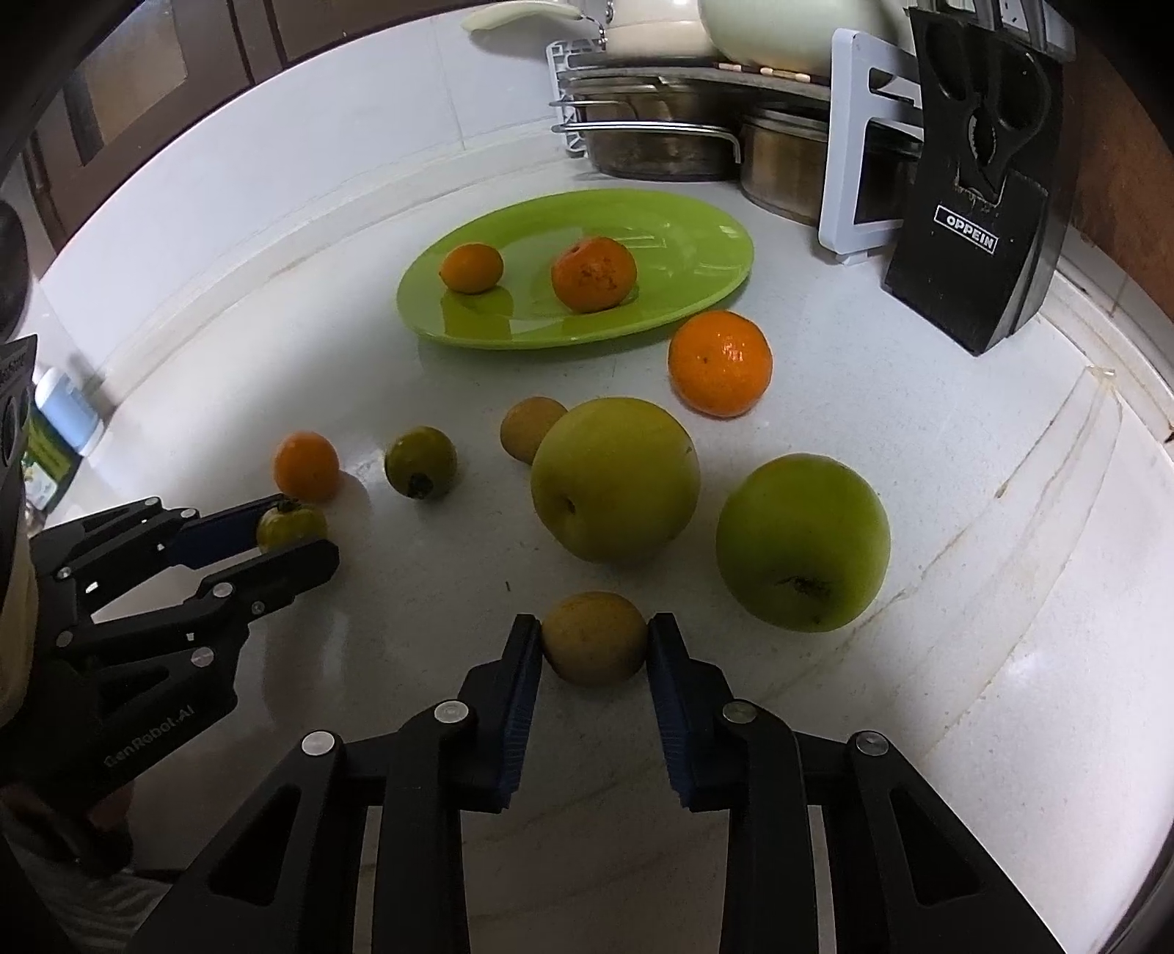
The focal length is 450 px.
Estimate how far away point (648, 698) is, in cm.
12.1
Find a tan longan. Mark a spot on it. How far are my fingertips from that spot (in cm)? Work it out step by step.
Where the fingertips would meet: at (597, 629), depth: about 12.9 cm
Tan longan: at (595, 639), depth: about 10.5 cm
Ahead = object depth - fingertip depth = 10.5 - 12.9 = -2.4 cm
Right of the fingertips: about -0.1 cm
Down from the fingertips: about -0.4 cm
Straight-line distance = sqrt(ahead^2 + right^2 + down^2) = sqrt((-2.4)^2 + (-0.1)^2 + (-0.4)^2) = 2.4 cm
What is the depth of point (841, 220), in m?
0.208
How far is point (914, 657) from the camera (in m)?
0.113
